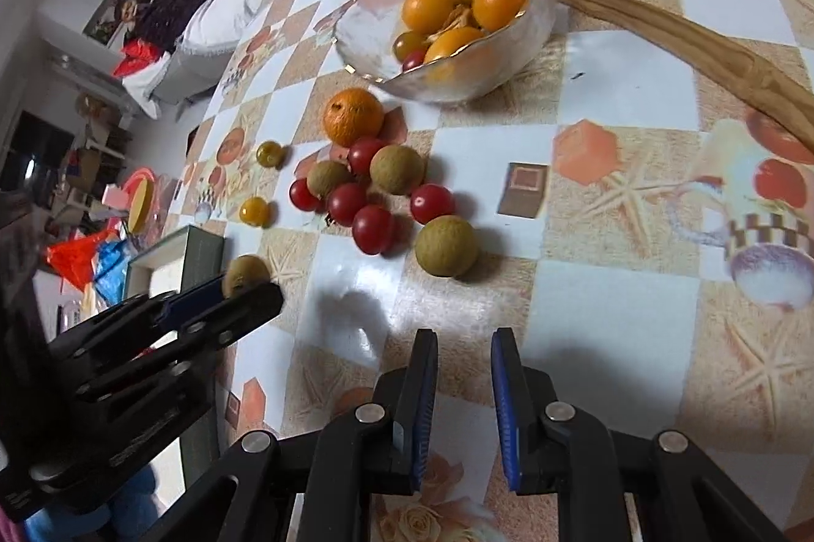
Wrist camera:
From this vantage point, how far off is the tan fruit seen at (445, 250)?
approximately 14.8 cm
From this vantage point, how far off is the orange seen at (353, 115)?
approximately 19.1 cm
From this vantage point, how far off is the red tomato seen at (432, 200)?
approximately 16.3 cm
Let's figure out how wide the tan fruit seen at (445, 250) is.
approximately 2.6 cm
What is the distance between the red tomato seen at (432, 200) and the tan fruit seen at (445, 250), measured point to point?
approximately 2.7 cm
